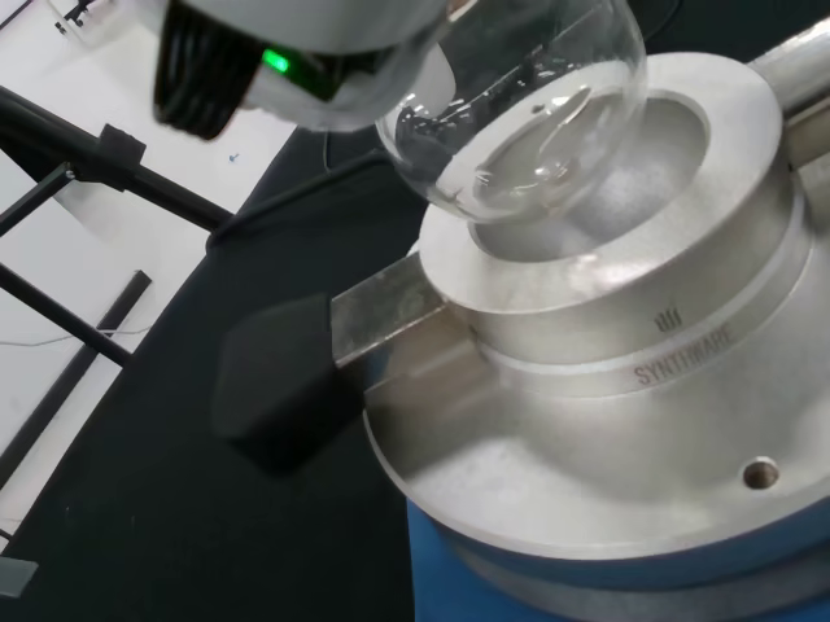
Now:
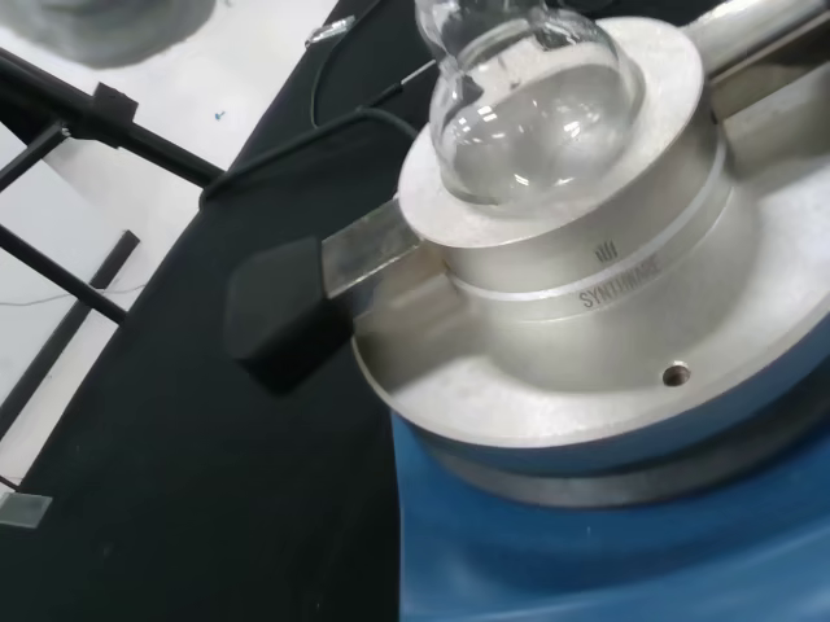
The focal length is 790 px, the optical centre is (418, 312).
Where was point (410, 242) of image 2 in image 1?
[431, 304]
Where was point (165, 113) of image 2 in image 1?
[177, 155]
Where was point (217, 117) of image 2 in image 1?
[231, 159]
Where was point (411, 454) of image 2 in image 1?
[429, 543]
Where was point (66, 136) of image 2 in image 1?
[71, 179]
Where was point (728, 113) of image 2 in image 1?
[805, 159]
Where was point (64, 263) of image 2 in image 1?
[74, 304]
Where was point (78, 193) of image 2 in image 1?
[90, 234]
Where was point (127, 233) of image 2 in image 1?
[139, 273]
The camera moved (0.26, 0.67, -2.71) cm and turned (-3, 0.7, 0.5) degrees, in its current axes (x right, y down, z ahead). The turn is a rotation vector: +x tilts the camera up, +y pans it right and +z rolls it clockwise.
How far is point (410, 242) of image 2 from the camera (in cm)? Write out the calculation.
Match in image 1: (431, 304)
Lens distortion: small
With the camera's turn undone = (431, 304) rotated by (3, -0.7, -0.5) degrees = (421, 263)
Parallax in y = 263 - 242 = 21 px
Pixels from centre = 263 - 312 = -49 px
Depth = (focal length * move down - pixels from centre * move ahead) / parallax = (790 * 0.67 - (-49) * (-2.71)) / 21 = (529.3 - 132.79) / 21 = 396.51 / 21 = 18.9 cm
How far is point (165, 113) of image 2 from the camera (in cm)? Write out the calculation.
Match in image 1: (177, 155)
Lens distortion: small
With the camera's turn undone = (177, 155) rotated by (3, -0.7, -0.5) degrees = (162, 113)
Parallax in x = 162 - 165 = -3 px, too small to triangulate
Depth by eye ≈ 306.8 cm
